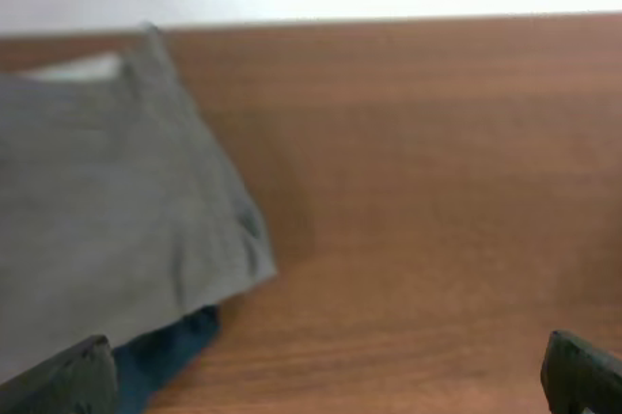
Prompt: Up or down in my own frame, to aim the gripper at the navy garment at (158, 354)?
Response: down

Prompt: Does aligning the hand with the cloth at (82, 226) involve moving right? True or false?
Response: false

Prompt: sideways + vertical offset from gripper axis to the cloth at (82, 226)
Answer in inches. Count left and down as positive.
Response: (+5.7, +2.1)

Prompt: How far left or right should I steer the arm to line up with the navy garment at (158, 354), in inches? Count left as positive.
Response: +4.2

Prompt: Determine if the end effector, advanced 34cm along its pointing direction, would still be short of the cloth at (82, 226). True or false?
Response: false

